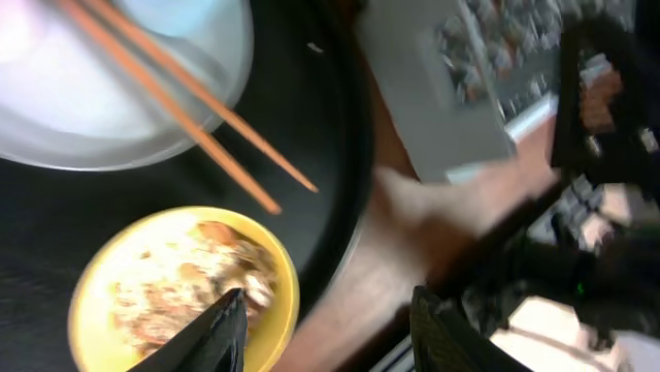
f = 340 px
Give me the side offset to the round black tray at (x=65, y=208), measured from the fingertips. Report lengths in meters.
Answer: 0.164m left
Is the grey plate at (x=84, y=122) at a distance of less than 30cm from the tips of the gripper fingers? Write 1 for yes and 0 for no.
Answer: 1
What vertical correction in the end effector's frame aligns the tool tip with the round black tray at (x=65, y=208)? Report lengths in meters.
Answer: 0.030m down
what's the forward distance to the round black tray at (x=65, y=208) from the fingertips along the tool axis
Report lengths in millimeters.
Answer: roughly 107mm
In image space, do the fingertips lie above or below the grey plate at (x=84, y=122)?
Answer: below
